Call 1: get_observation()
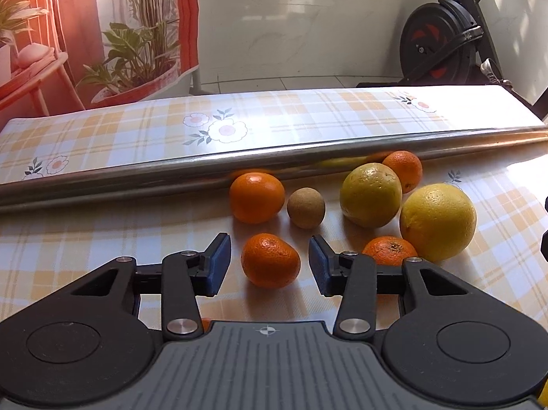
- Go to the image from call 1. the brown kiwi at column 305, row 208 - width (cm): 2.7
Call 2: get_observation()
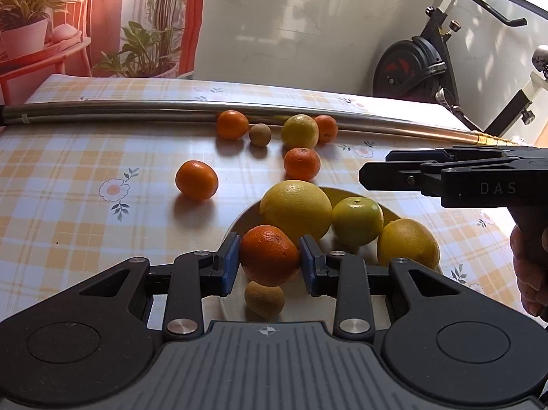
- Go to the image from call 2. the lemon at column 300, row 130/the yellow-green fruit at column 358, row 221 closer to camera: yellow-green fruit
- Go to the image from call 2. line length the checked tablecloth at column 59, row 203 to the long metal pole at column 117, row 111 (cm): 14.6
